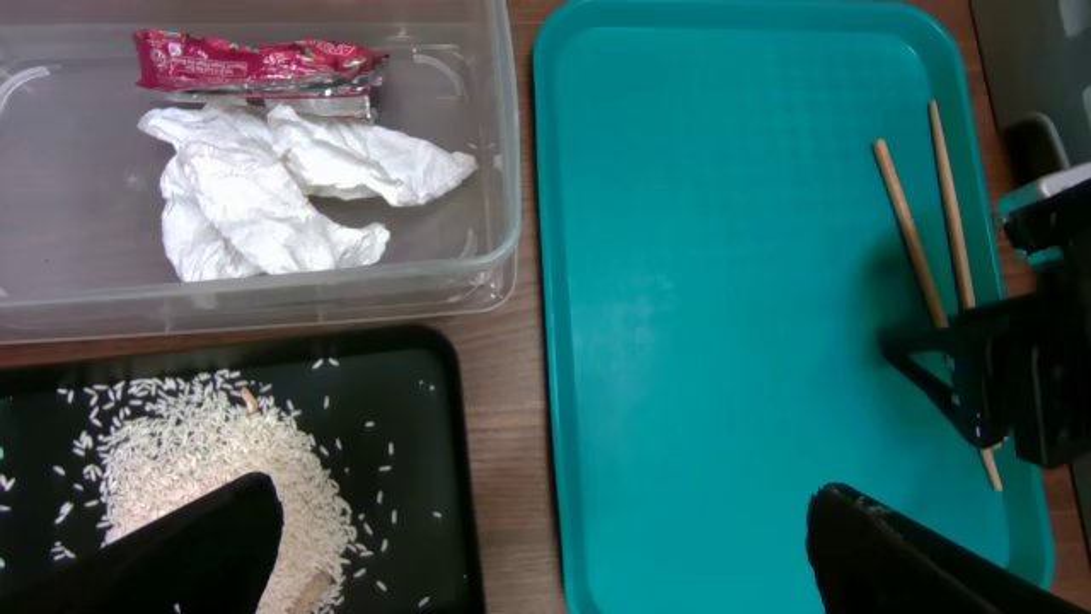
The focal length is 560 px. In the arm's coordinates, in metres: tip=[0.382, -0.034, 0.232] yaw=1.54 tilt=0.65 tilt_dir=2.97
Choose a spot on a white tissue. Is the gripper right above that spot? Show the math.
White tissue: pixel (350, 159)
Where the gripper would land: (499, 438)
Error right in the picture: about -0.086 m
Error up in the picture: about 0.148 m
Picture right, in the arm's axes = (cos(yaw), sin(yaw)) = (cos(1.54), sin(1.54)) = (0.031, 1.000)
Picture up, in the arm's axes = (-sin(yaw), cos(yaw)) = (-1.000, 0.031)
Move = error right * picture right + error up * picture up = -0.086 * (0.031, 1.000) + 0.148 * (-1.000, 0.031) = (-0.151, -0.081) m
Goal = tip + move = (0.382, -0.034) + (-0.151, -0.081) = (0.231, -0.115) m
Distance to move = sqrt((-0.151)^2 + (-0.081)^2) = 0.171 m
Lined up (within 0.02 m)? 0.171 >= 0.02, so no
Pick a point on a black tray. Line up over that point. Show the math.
Black tray: pixel (392, 386)
Where the gripper would land: (499, 438)
Error right in the picture: about -0.063 m
Error up in the picture: about 0.030 m
Picture right, in the arm's axes = (cos(yaw), sin(yaw)) = (cos(1.54), sin(1.54)) = (0.031, 1.000)
Picture up, in the arm's axes = (-sin(yaw), cos(yaw)) = (-1.000, 0.031)
Move = error right * picture right + error up * picture up = -0.063 * (0.031, 1.000) + 0.030 * (-1.000, 0.031) = (-0.032, -0.062) m
Goal = tip + move = (0.382, -0.034) + (-0.032, -0.062) = (0.350, -0.096) m
Distance to move = sqrt((-0.032)^2 + (-0.062)^2) = 0.070 m
Lined up to begin with (within 0.02 m)? 0.070 >= 0.02, so no
